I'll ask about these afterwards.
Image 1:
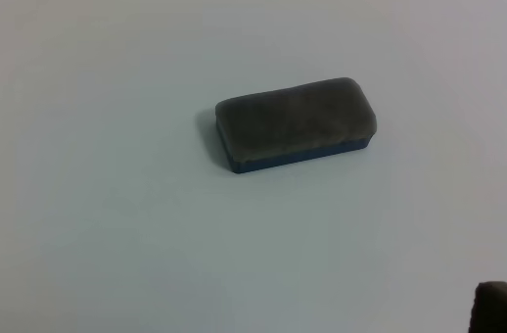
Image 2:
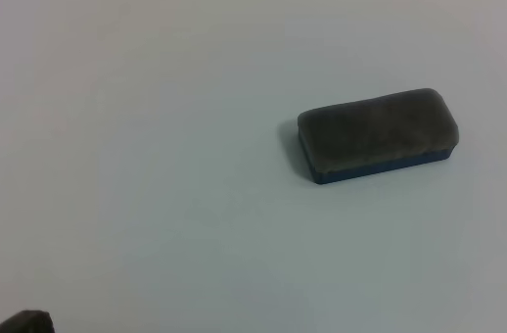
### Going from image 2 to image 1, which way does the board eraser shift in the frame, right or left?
Left.

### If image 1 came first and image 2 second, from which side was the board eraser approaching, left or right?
Left.

